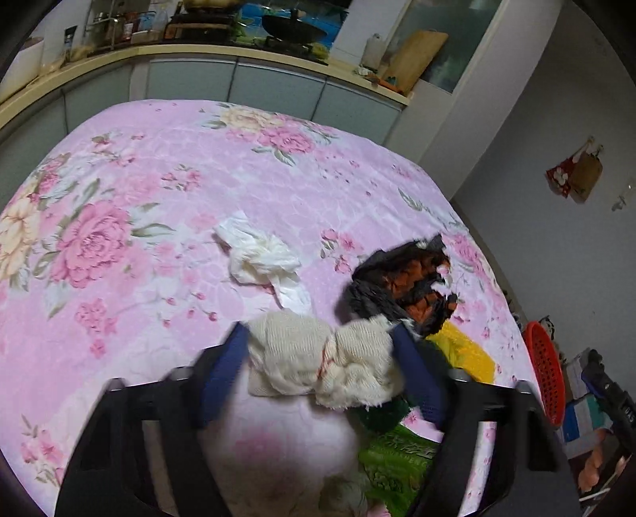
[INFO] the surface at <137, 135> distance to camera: 20.8 cm
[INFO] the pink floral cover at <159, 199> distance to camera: 17.2 cm
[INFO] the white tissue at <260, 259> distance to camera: 15.0 cm
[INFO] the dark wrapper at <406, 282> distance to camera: 14.2 cm
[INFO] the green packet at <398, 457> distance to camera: 8.8 cm
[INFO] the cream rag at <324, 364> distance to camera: 10.4 cm
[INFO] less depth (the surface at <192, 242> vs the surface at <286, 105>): The surface at <192, 242>
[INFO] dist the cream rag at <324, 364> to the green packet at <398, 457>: 6.4 cm
